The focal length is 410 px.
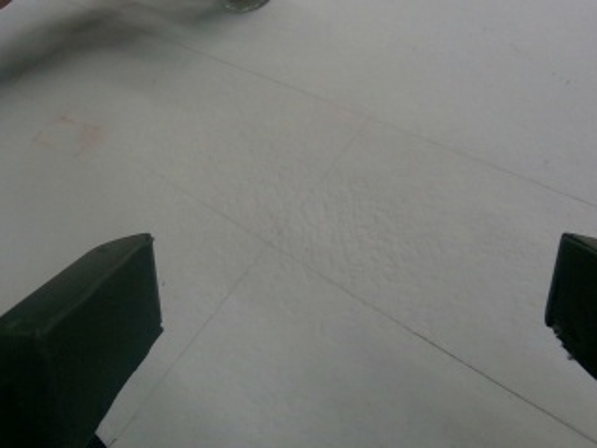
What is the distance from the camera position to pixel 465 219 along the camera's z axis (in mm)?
188

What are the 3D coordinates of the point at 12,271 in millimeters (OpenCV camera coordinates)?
(-155, 26, 226)

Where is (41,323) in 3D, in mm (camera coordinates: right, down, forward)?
(-37, 14, 59)

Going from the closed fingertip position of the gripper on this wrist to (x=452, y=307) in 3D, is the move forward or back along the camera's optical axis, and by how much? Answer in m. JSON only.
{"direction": "forward", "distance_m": 0.058}

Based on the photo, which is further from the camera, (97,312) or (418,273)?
(418,273)

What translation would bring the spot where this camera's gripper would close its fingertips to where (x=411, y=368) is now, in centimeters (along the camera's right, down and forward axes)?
(3.2, 5.2, 4.9)

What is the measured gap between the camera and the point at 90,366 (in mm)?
68

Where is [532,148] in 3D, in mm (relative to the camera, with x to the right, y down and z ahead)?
(119, -38, 200)

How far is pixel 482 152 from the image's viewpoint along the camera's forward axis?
0.205 metres

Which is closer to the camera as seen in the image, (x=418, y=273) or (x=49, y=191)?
(x=418, y=273)

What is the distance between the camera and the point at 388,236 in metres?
0.192

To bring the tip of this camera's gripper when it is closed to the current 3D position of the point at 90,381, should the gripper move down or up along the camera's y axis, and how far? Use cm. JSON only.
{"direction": "down", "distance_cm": 2.0}

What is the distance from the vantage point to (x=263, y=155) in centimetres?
23.1

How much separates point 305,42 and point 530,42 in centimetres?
14.1

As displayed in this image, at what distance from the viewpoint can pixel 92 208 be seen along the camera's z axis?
237 mm

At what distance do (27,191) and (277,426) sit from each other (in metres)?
0.209

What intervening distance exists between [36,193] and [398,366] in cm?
23.2

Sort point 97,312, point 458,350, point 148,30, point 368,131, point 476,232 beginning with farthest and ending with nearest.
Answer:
point 148,30 > point 368,131 > point 476,232 > point 458,350 > point 97,312

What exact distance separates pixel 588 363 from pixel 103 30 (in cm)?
37.4

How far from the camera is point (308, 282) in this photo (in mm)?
188

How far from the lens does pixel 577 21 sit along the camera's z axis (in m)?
0.238

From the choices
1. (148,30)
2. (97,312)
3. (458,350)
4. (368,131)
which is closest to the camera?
(97,312)

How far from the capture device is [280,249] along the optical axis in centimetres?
19.9

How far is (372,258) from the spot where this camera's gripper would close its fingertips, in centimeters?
7.9

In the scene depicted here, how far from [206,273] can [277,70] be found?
0.144 metres

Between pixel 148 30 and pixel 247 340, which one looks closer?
pixel 247 340

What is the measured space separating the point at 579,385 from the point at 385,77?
0.609ft
